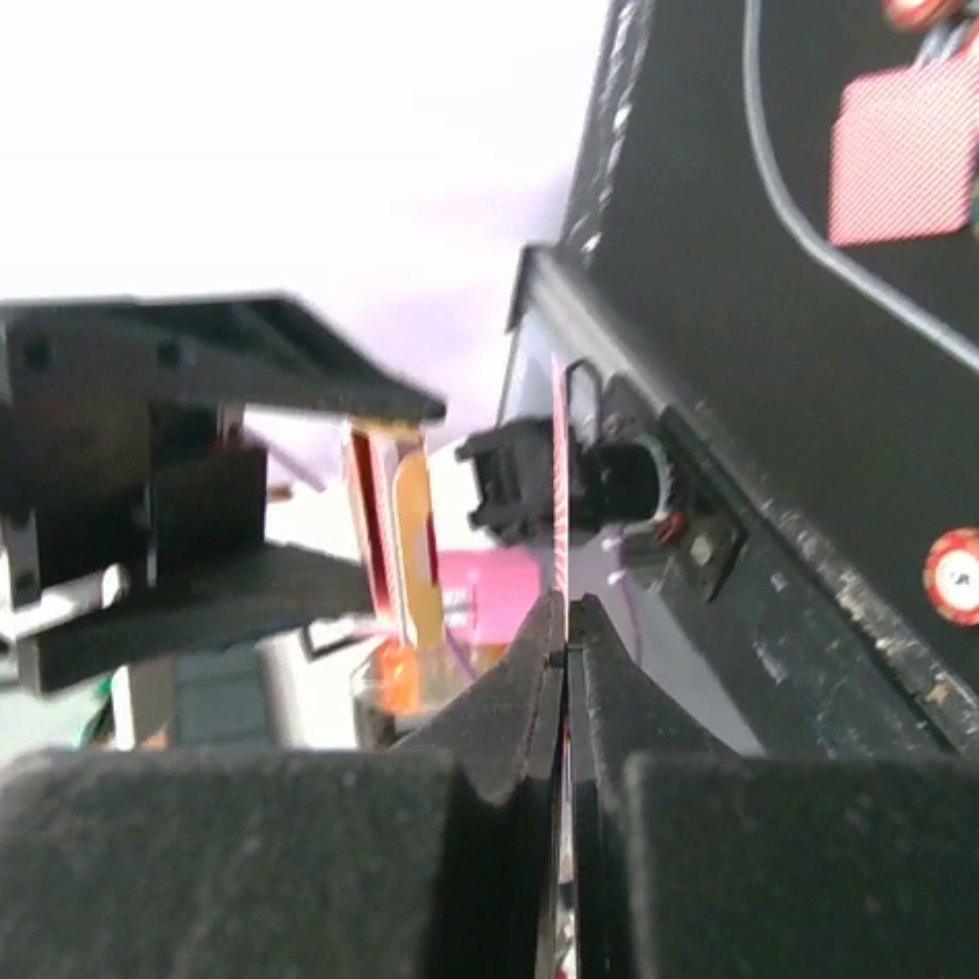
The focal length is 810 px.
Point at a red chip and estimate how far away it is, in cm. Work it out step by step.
Position in the image: (969, 569)
Edges: (967, 527), (967, 624)
Size in the image = 624 − 527 = 97 px
Actual size ≈ 4.4 cm
Depth = focal length × actual size / size in the image = 810 × 4.4 / 97 = 36.7 cm
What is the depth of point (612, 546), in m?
0.694
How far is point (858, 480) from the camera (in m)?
0.432
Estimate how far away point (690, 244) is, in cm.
55.1
